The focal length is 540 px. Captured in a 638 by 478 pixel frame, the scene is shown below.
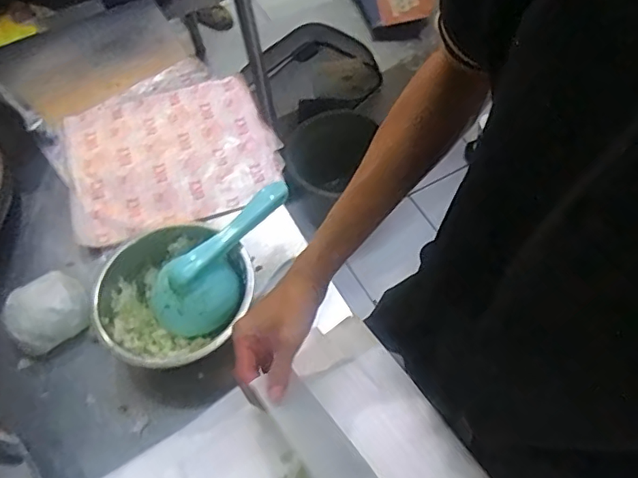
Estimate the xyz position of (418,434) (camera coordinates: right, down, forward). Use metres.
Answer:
(0.108, 0.212, 0.571)

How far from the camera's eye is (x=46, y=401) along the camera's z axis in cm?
61.4

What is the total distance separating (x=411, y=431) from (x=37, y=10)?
96.4cm

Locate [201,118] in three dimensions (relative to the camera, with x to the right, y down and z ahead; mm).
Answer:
(-177, -182, 837)

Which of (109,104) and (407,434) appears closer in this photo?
(407,434)

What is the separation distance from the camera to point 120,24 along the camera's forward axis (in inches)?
38.33

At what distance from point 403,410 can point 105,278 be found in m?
0.360

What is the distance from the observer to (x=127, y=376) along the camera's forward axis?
25.35 inches

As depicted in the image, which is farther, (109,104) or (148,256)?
(109,104)

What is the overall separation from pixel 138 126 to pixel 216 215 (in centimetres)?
20.6

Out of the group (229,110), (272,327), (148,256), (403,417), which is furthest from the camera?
(229,110)

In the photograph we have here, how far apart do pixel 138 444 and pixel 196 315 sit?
0.486ft

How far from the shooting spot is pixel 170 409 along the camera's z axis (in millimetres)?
613

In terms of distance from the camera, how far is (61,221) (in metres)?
0.838

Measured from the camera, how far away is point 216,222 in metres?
0.730

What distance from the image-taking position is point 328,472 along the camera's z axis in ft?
1.785

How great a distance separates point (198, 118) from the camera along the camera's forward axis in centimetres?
83.7

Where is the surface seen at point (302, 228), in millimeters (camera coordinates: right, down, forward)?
(-22, -14, 729)

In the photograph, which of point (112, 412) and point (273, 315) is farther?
point (112, 412)

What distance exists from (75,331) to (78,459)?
14.7cm

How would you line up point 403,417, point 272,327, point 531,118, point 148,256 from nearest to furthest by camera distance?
point 531,118 → point 272,327 → point 403,417 → point 148,256

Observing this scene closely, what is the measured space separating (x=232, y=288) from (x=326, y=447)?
20.0 cm

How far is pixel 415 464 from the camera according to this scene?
0.553m
